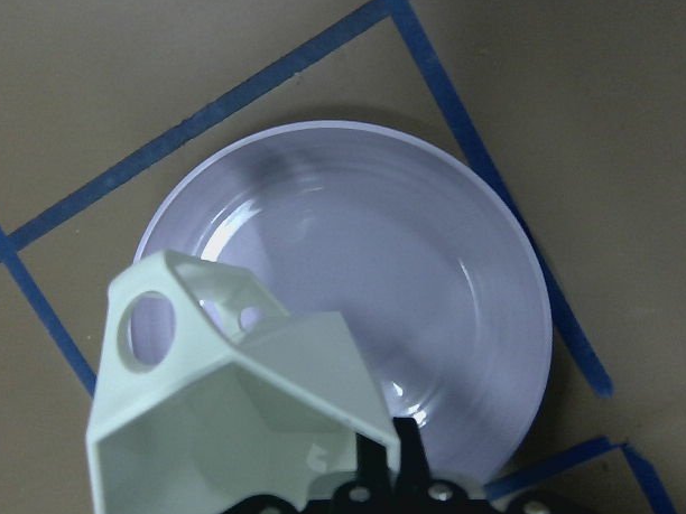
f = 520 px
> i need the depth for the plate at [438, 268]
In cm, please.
24.8 cm
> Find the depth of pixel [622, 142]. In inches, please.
9.1 in
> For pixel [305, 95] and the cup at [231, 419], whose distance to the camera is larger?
Pixel [305, 95]
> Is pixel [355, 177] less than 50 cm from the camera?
Yep
